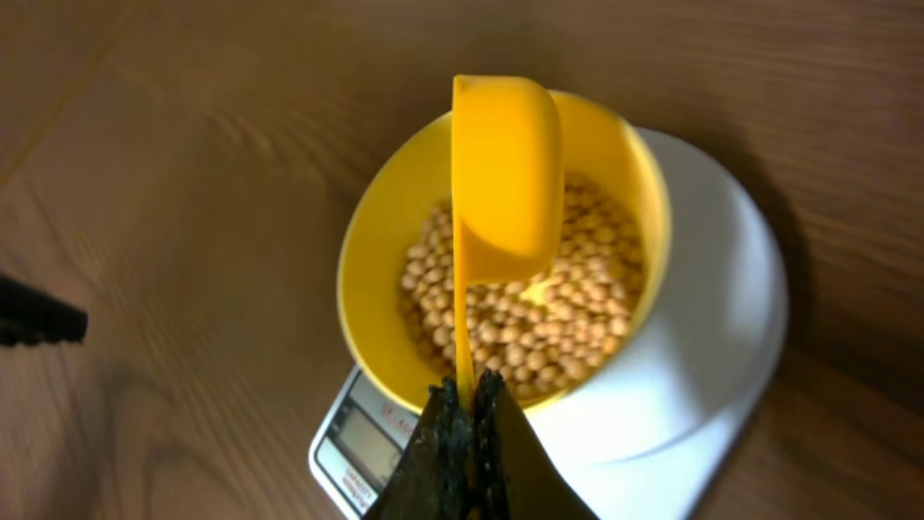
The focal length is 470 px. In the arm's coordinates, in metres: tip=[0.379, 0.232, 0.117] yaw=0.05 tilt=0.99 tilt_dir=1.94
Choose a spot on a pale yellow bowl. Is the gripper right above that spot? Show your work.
Pale yellow bowl: pixel (608, 153)
Spot straight below the gripper: (569, 464)
Error right in the image ≈ 0.036 m
Error up in the image ≈ 0.095 m
Image right, in the arm's axes = (cos(yaw), sin(yaw)) = (cos(0.05), sin(0.05)) = (0.999, 0.050)
Image up, in the arm's axes = (-sin(yaw), cos(yaw)) = (-0.050, 0.999)
Move = error right × image right + error up × image up = 0.036 × (0.999, 0.050) + 0.095 × (-0.050, 0.999) = (0.031, 0.097) m
Goal = tip + move = (0.379, 0.232) + (0.031, 0.097) = (0.410, 0.329) m
Length of the move = √(0.031² + 0.097²) = 0.102 m
Lined up (within 0.02 m)? 0.102 ≥ 0.02, so no
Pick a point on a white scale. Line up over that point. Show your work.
White scale: pixel (637, 434)
Spot straight below the gripper: (569, 464)
Error right in the image ≈ 0.026 m
Error up in the image ≈ 0.009 m
Image right, in the arm's axes = (cos(yaw), sin(yaw)) = (cos(0.05), sin(0.05)) = (0.999, 0.050)
Image up, in the arm's axes = (-sin(yaw), cos(yaw)) = (-0.050, 0.999)
Move = error right × image right + error up × image up = 0.026 × (0.999, 0.050) + 0.009 × (-0.050, 0.999) = (0.026, 0.010) m
Goal = tip + move = (0.379, 0.232) + (0.026, 0.010) = (0.405, 0.242) m
Length of the move = √(0.026² + 0.010²) = 0.028 m
Already lined up (within 0.02 m)? 0.028 ≥ 0.02, so no
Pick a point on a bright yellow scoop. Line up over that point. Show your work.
Bright yellow scoop: pixel (508, 166)
Spot straight below the gripper: (569, 464)
Error right in the image ≈ 0.014 m (as if seen from straight overhead; perspective puts the point's pixel left of the landing spot)
Error up in the image ≈ 0.062 m
Image right, in the arm's axes = (cos(yaw), sin(yaw)) = (cos(0.05), sin(0.05)) = (0.999, 0.050)
Image up, in the arm's axes = (-sin(yaw), cos(yaw)) = (-0.050, 0.999)
Move = error right × image right + error up × image up = 0.014 × (0.999, 0.050) + 0.062 × (-0.050, 0.999) = (0.011, 0.063) m
Goal = tip + move = (0.379, 0.232) + (0.011, 0.063) = (0.390, 0.295) m
Length of the move = √(0.011² + 0.063²) = 0.064 m
Already lined up (within 0.02 m)? 0.064 ≥ 0.02, so no
